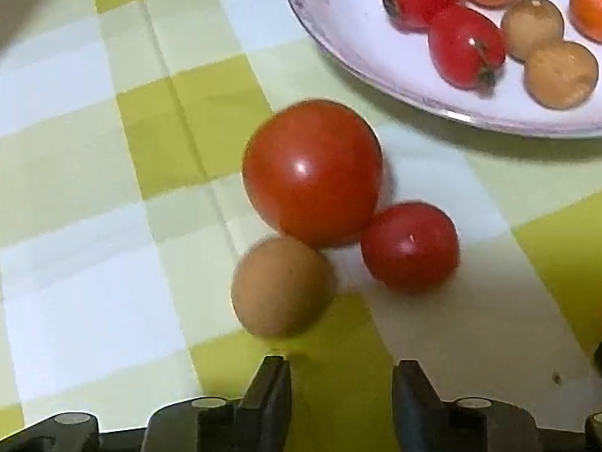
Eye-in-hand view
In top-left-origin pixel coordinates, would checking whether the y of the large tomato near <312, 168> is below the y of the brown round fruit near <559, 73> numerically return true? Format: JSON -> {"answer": "no"}
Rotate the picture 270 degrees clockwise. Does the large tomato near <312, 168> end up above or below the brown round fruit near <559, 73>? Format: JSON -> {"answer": "below"}
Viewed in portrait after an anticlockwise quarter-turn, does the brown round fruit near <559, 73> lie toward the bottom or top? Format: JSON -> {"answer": "top"}
